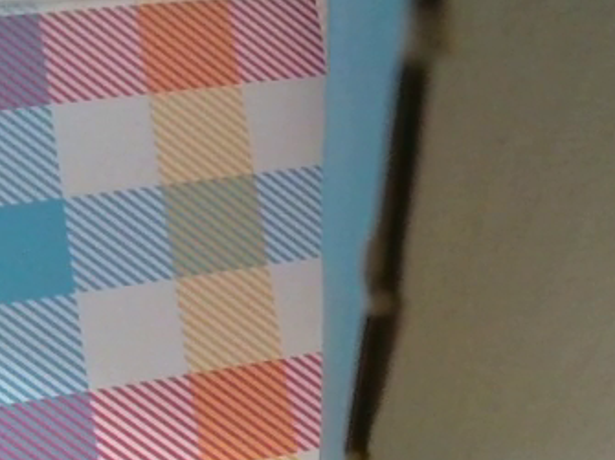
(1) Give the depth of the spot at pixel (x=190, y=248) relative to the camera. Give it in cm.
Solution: 66.6
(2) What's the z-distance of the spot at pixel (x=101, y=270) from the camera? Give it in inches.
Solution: 25.7
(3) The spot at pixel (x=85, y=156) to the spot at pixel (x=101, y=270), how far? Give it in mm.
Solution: 105
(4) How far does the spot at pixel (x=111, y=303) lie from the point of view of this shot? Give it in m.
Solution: 0.649
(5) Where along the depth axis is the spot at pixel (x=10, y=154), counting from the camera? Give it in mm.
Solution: 655
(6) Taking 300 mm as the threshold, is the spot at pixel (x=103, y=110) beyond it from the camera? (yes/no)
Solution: Yes
